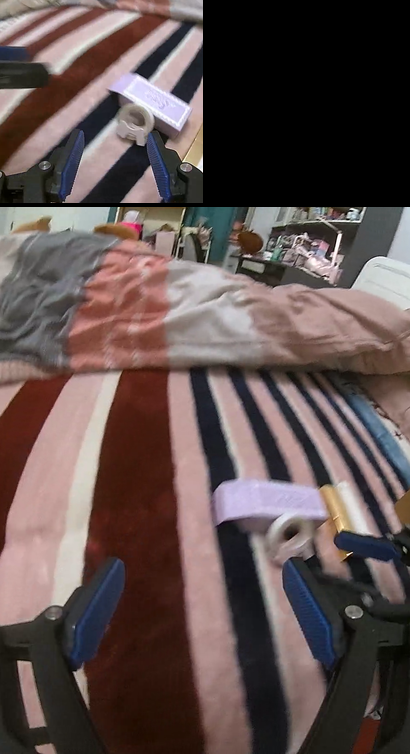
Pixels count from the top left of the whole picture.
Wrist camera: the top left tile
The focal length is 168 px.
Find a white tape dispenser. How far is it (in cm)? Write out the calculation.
Position in the image: (135, 123)
Endpoints: (127, 139), (142, 106)
Apparent span = √((142 − 127)² + (139 − 106)²) = 36 px
True span ≈ 4.2 cm
Distance = focal length × true span / apparent span = 168 × 4.2 / 36 = 19.6 cm
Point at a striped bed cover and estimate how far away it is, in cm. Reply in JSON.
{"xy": [70, 80], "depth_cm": 26.0}
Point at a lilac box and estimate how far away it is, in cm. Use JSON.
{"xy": [154, 104], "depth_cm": 18.9}
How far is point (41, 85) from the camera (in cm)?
12.3
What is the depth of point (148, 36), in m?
0.33
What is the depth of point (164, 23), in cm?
36.7
